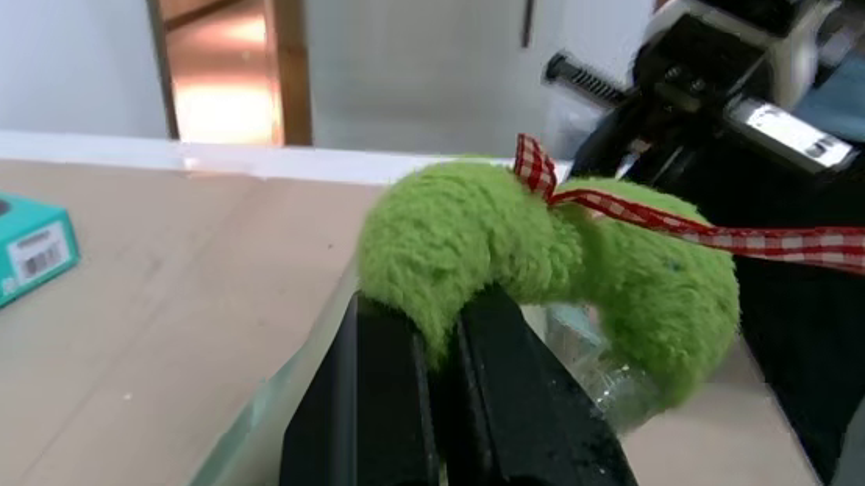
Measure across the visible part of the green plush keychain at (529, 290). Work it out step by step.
Physical size ≈ 5.8 cm
Edge pixels: (362, 225), (717, 364)
Apparent size = √((717 - 362)² + (364 - 225)²) = 381 px
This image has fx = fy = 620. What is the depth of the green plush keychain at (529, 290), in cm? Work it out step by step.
Distance = focal length × physical size / apparent size = 620 × 5.8 / 381 = 9.4 cm
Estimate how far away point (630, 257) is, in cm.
9.6
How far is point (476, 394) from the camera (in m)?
0.066
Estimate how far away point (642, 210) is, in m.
0.094
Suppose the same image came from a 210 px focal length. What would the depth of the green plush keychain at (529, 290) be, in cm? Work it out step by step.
Distance = focal length × physical size / apparent size = 210 × 5.8 / 381 = 3.2 cm
